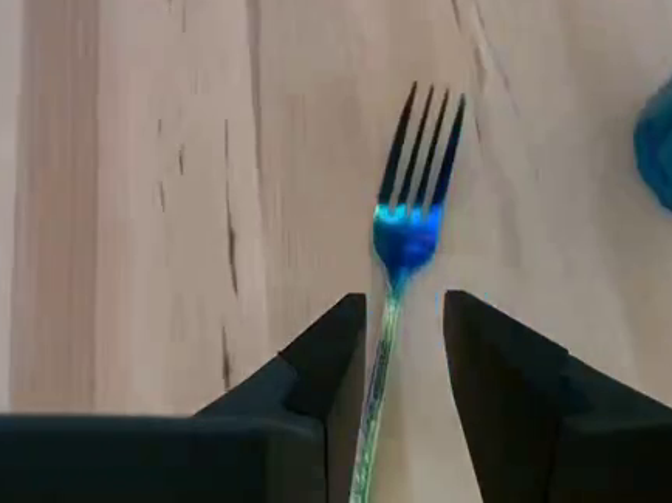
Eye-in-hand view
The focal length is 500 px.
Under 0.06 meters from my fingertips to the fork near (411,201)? No
